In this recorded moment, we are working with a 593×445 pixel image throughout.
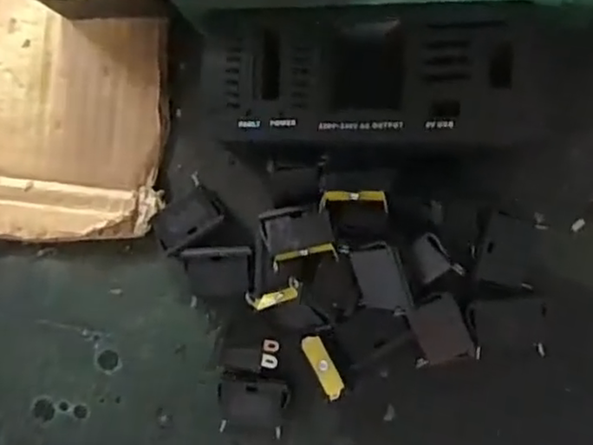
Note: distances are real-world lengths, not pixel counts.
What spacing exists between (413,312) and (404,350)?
0.076 feet

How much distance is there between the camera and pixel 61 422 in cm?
33.4

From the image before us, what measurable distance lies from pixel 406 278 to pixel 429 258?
0.01 m

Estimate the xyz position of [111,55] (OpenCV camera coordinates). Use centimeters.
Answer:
(-9.4, -8.5, 33.6)

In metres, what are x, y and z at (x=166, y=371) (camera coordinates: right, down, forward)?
(-0.066, 0.077, 0.329)

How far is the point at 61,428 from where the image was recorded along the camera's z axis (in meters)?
0.33

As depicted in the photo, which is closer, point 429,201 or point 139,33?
point 429,201

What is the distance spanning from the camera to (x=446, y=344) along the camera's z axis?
0.29m

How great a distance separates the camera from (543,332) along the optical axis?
29.5 cm

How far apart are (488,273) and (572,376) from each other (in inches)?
2.47

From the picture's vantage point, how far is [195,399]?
0.33m

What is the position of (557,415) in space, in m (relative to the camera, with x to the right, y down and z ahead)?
(0.123, 0.090, 0.296)

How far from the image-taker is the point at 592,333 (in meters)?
0.30

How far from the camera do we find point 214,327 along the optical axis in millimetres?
327

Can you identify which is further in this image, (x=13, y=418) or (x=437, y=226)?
(x=13, y=418)

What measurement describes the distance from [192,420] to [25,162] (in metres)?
0.16

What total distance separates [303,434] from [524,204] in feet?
0.50

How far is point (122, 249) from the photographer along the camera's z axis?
33.3cm

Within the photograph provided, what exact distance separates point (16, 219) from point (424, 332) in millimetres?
216

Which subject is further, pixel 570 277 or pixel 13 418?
pixel 13 418

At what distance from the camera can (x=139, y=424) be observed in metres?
0.33
